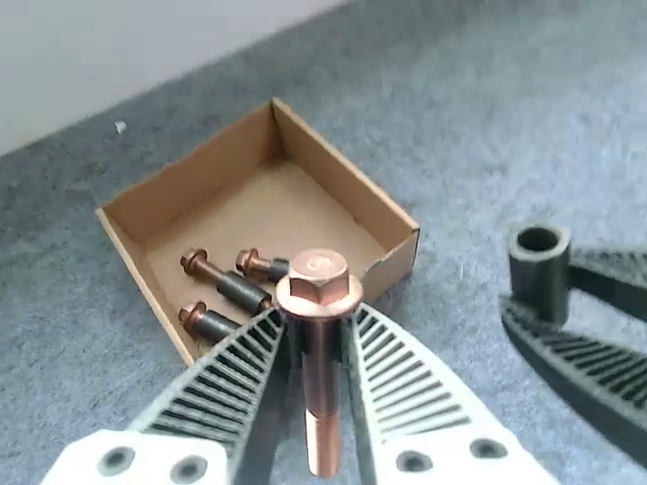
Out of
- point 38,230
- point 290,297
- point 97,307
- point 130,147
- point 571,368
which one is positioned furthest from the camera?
point 130,147

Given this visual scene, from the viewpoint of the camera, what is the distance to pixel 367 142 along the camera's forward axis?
0.38 m

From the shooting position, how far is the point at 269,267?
0.31 meters

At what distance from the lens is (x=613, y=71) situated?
1.287 feet

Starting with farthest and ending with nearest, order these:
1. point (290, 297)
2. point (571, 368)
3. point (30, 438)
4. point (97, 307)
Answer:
point (97, 307), point (30, 438), point (571, 368), point (290, 297)

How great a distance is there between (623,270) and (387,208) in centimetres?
15.4

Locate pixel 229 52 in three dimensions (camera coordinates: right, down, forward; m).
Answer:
(-0.090, -0.184, 0.444)

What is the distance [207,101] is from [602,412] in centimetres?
38.6

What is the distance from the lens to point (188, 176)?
32.8 cm

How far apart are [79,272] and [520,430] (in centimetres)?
31.2

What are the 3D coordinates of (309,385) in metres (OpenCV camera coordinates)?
(-0.003, 0.038, 0.120)

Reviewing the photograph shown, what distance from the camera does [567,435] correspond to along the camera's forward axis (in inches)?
10.01

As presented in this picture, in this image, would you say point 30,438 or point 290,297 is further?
point 30,438

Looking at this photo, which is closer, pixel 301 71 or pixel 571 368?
pixel 571 368

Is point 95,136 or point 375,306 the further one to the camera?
point 95,136

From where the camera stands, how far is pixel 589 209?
12.84 inches

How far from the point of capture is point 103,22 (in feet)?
1.21

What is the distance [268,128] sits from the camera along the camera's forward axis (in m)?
0.35

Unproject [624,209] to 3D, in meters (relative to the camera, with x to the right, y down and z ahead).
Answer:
(0.213, -0.023, 0.324)

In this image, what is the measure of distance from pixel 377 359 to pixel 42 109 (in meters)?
0.41

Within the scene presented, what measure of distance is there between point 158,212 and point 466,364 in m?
0.23

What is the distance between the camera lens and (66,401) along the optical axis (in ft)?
0.94

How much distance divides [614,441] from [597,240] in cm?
23.0
